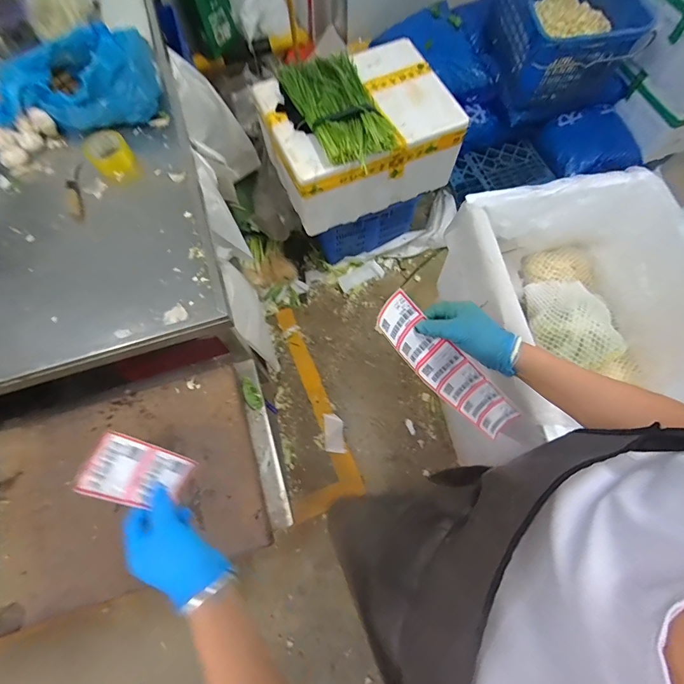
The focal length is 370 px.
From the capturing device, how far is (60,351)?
2.495 ft

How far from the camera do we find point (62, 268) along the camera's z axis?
2.771ft

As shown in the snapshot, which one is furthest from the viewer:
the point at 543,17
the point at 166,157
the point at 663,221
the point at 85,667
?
the point at 543,17

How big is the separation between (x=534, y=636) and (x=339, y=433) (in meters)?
1.29

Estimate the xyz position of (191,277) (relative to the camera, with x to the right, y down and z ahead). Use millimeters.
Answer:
(-337, -144, 830)

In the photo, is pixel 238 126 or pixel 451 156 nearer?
pixel 451 156

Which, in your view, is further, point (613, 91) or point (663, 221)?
point (613, 91)

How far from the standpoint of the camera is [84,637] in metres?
1.21

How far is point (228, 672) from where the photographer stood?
0.34 metres

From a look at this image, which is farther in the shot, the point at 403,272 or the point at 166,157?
the point at 403,272

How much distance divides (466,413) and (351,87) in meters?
1.10

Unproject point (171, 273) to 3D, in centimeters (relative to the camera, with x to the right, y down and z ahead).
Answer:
(-38.4, -15.5, 83.8)

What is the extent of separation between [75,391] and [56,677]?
93.0 cm

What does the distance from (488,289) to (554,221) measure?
294 millimetres

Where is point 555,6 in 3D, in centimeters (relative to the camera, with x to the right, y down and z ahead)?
(88.6, -139.6, 154.7)

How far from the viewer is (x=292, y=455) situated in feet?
4.74

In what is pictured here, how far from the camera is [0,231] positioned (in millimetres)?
878

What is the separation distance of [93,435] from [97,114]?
32.56 inches

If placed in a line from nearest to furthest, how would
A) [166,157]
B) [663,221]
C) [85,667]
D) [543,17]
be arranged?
[663,221]
[166,157]
[85,667]
[543,17]

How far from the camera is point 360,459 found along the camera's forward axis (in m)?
1.42

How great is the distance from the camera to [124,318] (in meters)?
0.80

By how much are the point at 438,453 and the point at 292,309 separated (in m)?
0.85

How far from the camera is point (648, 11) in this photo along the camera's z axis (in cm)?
146.3
